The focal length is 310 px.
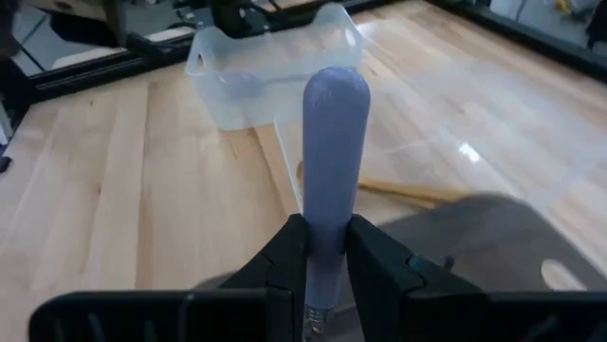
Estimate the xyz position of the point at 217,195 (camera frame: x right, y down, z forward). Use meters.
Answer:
(-0.085, 0.023, 0.314)

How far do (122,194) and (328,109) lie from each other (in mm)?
327

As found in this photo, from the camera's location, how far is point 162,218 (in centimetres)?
30.3

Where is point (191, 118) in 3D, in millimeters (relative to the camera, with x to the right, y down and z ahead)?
(-150, -74, 420)

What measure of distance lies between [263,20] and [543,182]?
49.4 centimetres

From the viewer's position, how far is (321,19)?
44.1 centimetres

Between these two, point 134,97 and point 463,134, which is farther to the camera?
point 134,97

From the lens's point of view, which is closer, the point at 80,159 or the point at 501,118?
the point at 501,118

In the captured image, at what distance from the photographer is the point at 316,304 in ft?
0.384

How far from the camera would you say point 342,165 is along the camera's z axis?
0.088 meters

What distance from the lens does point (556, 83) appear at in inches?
14.67

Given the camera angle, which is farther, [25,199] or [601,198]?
[25,199]

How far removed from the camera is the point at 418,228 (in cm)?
17.8

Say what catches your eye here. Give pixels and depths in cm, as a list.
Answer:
- silver spoon (241, 85): 34.6 cm

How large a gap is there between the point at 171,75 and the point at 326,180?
51.0 centimetres

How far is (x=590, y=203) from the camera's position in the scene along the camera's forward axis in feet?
0.833

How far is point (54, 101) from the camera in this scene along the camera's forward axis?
0.512 metres

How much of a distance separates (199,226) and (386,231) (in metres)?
0.183
